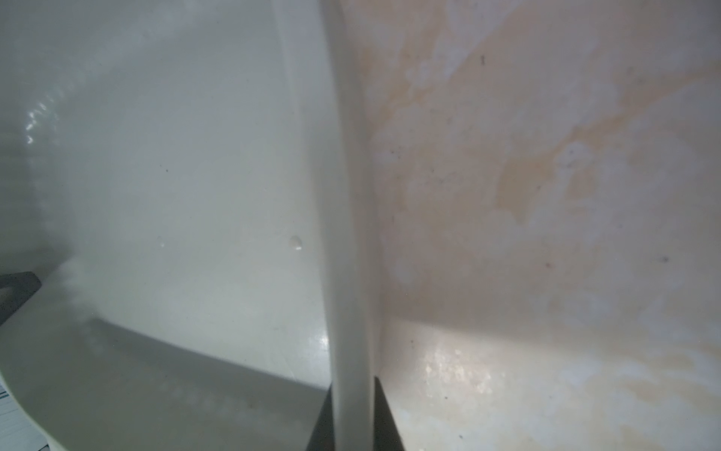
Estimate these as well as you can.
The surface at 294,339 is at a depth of 5.1 in.
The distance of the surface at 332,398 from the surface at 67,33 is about 8.4 in.
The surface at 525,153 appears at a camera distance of 3.3 in.
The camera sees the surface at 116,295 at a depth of 7.8 in.
